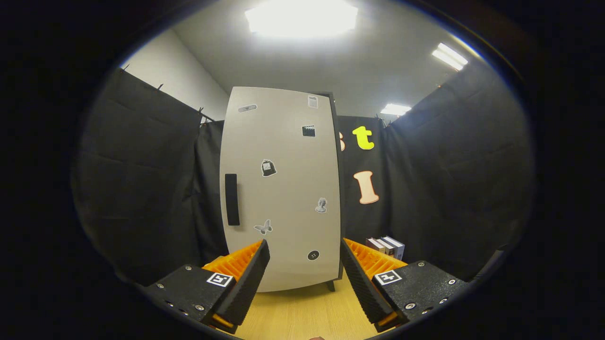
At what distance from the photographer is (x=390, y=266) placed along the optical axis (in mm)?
73

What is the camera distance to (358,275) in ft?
0.249

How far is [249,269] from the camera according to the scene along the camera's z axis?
0.269 feet
